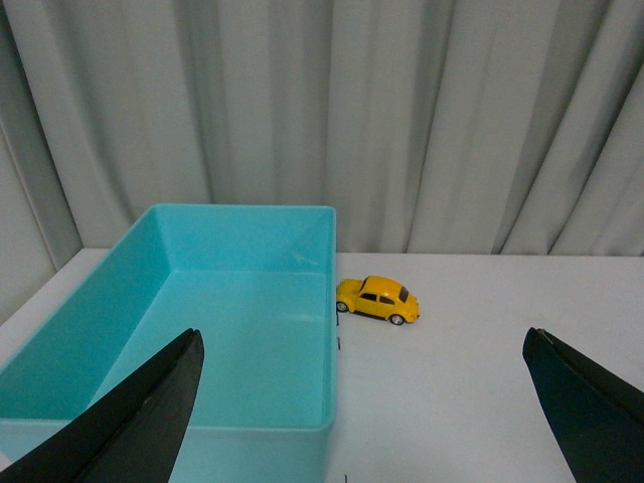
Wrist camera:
Prompt: Is the distance from the camera to point (573, 273) smaller than the distance from the camera to point (192, 93)? Write 1 for yes and 0 for no.
Response: 0

Prompt: How far back from the lens is point (110, 225)? Roughly is fine.
Response: Looks like 0.60 meters.

Prompt: Hey, which is nearer the camera, point (441, 345) or point (471, 170)?
Response: Point (441, 345) is closer to the camera.

Prompt: I'd like the distance from the camera to point (418, 20). Roughly is fine.
Response: About 0.45 meters from the camera.

